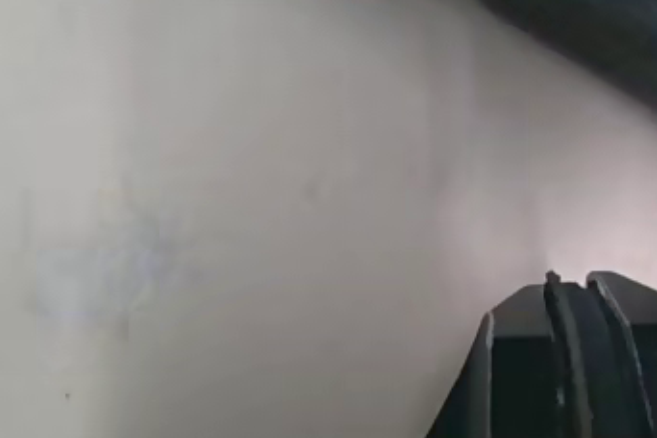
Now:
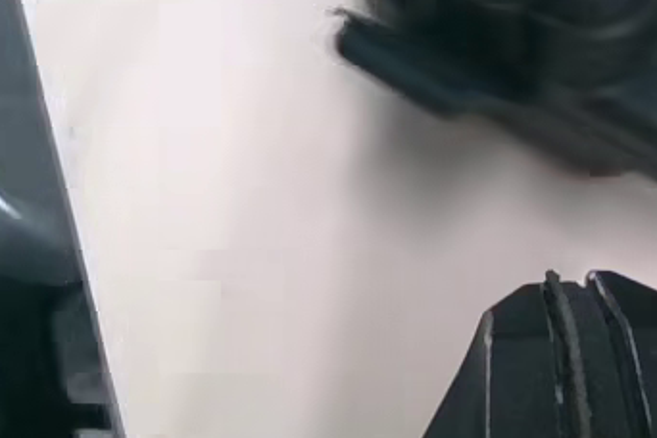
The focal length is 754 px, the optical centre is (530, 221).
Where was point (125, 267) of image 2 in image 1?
out of view
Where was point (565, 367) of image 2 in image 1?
on the gripper
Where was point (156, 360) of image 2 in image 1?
out of view
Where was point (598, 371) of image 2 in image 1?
on the gripper
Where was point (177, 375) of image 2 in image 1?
out of view
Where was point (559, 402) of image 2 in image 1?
on the gripper
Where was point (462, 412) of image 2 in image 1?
on the gripper
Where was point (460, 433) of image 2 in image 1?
on the gripper
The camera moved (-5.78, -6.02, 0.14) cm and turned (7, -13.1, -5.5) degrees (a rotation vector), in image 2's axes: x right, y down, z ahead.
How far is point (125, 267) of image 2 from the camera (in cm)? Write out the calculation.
In image 1: out of view, so can't triangulate
Estimated depth ≈ 16.2 cm
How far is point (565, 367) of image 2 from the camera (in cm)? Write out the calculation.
In image 1: it moves with the camera, so can't triangulate
Estimated depth ≈ 7.2 cm
